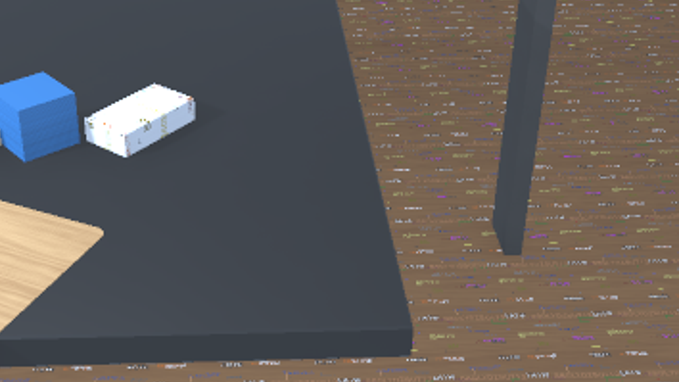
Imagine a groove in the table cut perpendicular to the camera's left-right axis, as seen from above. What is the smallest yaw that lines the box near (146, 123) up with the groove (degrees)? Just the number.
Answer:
34
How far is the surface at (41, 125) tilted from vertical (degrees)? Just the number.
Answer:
0
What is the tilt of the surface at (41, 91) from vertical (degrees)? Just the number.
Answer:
89
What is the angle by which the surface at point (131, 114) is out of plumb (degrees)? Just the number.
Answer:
90
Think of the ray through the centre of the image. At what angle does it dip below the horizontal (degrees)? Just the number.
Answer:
32
